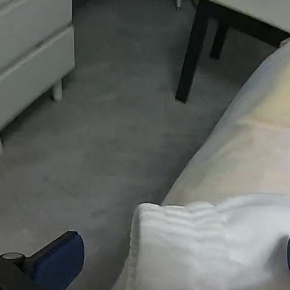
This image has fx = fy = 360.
Q: Report the depth value at the floor at [86, 129]. Answer in cm.
A: around 115.7 centimetres
Q: Report the depth value at the spot at [172, 114]. Answer in cm.
A: around 122.8 centimetres
Q: Report the depth value at the spot at [60, 106]. Answer in cm.
A: around 121.4 centimetres
Q: Report the depth value at the spot at [159, 172]. Answer in cm.
A: around 106.9 centimetres
Q: Report the depth value at the spot at [283, 165]. Answer in cm.
A: around 27.8 centimetres
Q: Report the depth value at the spot at [94, 221]. Answer in cm.
A: around 95.1 centimetres
Q: Between the floor at [86, 129] and the spot at [92, 75], how far is it in cm?
A: around 26.7 centimetres
Q: how far is the spot at [60, 106] from the spot at [172, 114] in real life
Answer in cm.
A: around 38.5 centimetres
